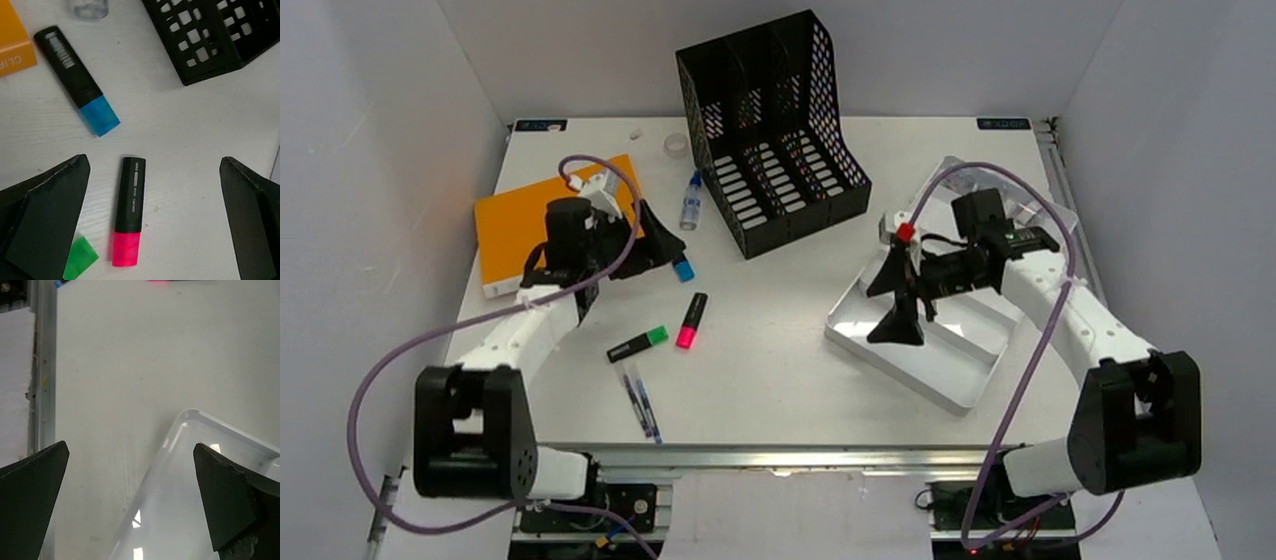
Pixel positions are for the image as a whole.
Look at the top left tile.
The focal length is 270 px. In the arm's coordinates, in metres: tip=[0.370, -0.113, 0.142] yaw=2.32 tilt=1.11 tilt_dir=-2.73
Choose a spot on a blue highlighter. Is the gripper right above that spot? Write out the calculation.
Blue highlighter: at (77, 79)
Where the gripper would land: (88, 163)
Error right in the picture: about -0.018 m
Error up in the picture: about 0.074 m
Picture right, in the arm's axes = (cos(yaw), sin(yaw)) = (cos(2.32), sin(2.32)) = (-0.681, 0.732)
Picture up, in the arm's axes = (-sin(yaw), cos(yaw)) = (-0.732, -0.681)
Move = error right * picture right + error up * picture up = -0.018 * (-0.681, 0.732) + 0.074 * (-0.732, -0.681) = (-0.042, -0.064) m
Target = tip + move = (0.370, -0.113) + (-0.042, -0.064) = (0.328, -0.177) m
Distance to move = sqrt((-0.042)^2 + (-0.064)^2) = 0.077 m
Lined up (within 0.02 m)? 0.077 >= 0.02, so no
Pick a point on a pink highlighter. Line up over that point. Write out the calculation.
Pink highlighter: at (129, 210)
Where the gripper would land: (88, 163)
Error right in the picture: about 0.038 m
Error up in the picture: about -0.046 m
Picture right, in the arm's axes = (cos(yaw), sin(yaw)) = (cos(2.32), sin(2.32)) = (-0.681, 0.732)
Picture up, in the arm's axes = (-sin(yaw), cos(yaw)) = (-0.732, -0.681)
Move = error right * picture right + error up * picture up = 0.038 * (-0.681, 0.732) + (-0.046) * (-0.732, -0.681) = (0.008, 0.059) m
Target = tip + move = (0.370, -0.113) + (0.008, 0.059) = (0.378, -0.054) m
Distance to move = sqrt(0.008^2 + 0.059^2) = 0.060 m
Lined up before the move (within 0.02 m)? 0.060 >= 0.02, so no
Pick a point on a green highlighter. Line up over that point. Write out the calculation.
Green highlighter: at (80, 259)
Where the gripper would land: (88, 163)
Error right in the picture: about -0.007 m
Error up in the picture: about -0.084 m
Picture right, in the arm's axes = (cos(yaw), sin(yaw)) = (cos(2.32), sin(2.32)) = (-0.681, 0.732)
Picture up, in the arm's axes = (-sin(yaw), cos(yaw)) = (-0.732, -0.681)
Move = error right * picture right + error up * picture up = -0.007 * (-0.681, 0.732) + (-0.084) * (-0.732, -0.681) = (0.066, 0.052) m
Target = tip + move = (0.370, -0.113) + (0.066, 0.052) = (0.436, -0.061) m
Distance to move = sqrt(0.066^2 + 0.052^2) = 0.084 m
Lined up before the move (within 0.02 m)? 0.084 >= 0.02, so no
